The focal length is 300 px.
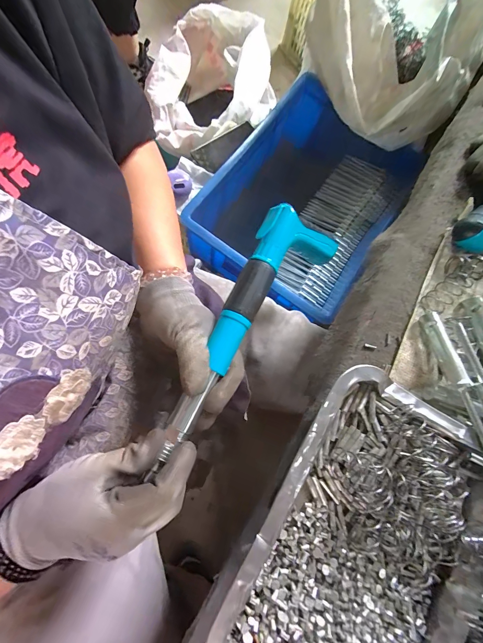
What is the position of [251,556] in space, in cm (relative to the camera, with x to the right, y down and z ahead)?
(0.7, 17.1, 21.6)

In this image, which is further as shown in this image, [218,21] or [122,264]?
[218,21]

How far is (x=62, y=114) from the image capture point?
18.2cm

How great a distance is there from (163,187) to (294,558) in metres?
0.384

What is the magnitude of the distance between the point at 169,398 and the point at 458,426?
259 millimetres

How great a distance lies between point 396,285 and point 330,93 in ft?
1.409

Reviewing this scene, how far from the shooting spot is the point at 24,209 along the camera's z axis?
16.1cm

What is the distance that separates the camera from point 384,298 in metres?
0.302

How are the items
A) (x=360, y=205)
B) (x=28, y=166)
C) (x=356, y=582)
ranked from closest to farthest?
1. (x=28, y=166)
2. (x=356, y=582)
3. (x=360, y=205)

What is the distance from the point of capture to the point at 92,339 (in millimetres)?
209

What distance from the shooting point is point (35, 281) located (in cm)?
17.1

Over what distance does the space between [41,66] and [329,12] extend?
490 millimetres

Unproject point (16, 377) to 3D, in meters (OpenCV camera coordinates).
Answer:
(-0.134, 0.033, 0.176)

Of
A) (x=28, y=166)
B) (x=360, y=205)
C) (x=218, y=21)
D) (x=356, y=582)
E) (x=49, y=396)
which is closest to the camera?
(x=28, y=166)

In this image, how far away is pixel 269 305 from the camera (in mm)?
427

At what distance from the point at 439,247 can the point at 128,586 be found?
0.535 metres

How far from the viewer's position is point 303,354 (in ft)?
1.283

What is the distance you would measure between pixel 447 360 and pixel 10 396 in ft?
1.142

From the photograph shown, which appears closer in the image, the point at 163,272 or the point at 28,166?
the point at 28,166

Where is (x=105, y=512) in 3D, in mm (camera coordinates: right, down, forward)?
(-95, 134, 207)

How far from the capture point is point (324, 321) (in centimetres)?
47.0

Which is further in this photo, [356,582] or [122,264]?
[356,582]

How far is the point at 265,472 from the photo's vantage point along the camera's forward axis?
0.759 meters
